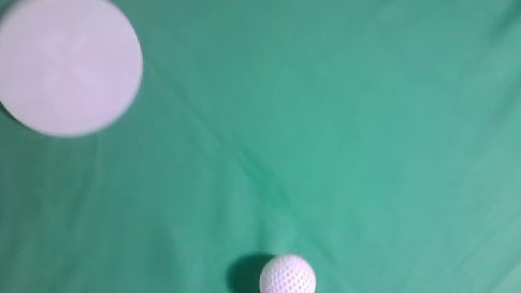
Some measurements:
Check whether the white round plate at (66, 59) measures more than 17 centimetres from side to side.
no

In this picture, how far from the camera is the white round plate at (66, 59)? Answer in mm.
The white round plate at (66, 59) is at a depth of 438 millimetres.

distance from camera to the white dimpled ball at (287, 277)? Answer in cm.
Measured from the camera, the white dimpled ball at (287, 277) is 36.7 centimetres away.

